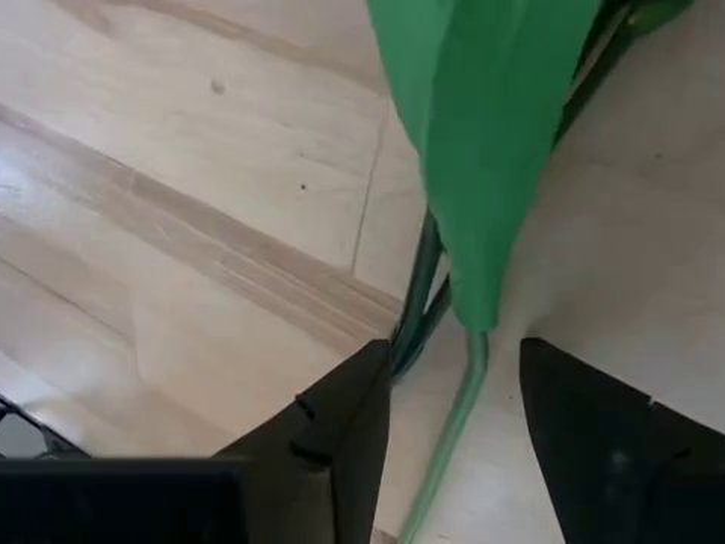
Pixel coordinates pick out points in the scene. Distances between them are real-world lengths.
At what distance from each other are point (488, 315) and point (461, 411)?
0.120 ft

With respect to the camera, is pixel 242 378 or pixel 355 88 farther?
pixel 242 378

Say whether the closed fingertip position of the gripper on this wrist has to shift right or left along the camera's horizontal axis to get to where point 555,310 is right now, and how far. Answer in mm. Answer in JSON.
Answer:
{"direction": "right", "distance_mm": 19}

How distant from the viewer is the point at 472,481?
13.2cm

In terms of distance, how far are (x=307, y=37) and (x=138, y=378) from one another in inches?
6.12

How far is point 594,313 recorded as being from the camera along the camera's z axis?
0.303 feet

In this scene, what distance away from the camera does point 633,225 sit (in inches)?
3.21

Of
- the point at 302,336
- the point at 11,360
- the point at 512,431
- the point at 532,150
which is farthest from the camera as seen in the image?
the point at 11,360

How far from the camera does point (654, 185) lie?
0.077 metres

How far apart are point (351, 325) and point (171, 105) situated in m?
0.070

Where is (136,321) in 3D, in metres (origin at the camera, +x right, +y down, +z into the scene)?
(-0.079, 0.017, 0.179)

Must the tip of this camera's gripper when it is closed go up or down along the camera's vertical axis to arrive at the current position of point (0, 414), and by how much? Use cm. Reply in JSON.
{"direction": "down", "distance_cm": 6.2}

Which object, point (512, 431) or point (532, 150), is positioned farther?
point (512, 431)

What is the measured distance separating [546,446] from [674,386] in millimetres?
30

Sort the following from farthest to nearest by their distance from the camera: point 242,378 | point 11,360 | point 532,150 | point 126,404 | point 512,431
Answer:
point 11,360 > point 126,404 > point 242,378 > point 512,431 > point 532,150

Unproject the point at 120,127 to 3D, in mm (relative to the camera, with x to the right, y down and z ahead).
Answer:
(-64, -38, 136)

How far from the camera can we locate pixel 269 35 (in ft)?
0.328

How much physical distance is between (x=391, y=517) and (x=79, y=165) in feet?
0.479

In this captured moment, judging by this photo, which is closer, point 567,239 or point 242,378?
point 567,239

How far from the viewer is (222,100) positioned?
0.373ft

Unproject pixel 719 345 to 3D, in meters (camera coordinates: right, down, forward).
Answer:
(0.065, 0.013, 0.083)

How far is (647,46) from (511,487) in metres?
0.107

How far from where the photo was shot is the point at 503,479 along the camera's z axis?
126 millimetres

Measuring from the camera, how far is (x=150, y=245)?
0.154 meters

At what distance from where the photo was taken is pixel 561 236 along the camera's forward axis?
8.9 centimetres

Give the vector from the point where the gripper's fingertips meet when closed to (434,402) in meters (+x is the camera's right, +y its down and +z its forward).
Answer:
(-0.002, 0.015, 0.018)

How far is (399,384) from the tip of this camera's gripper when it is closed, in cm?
2.6
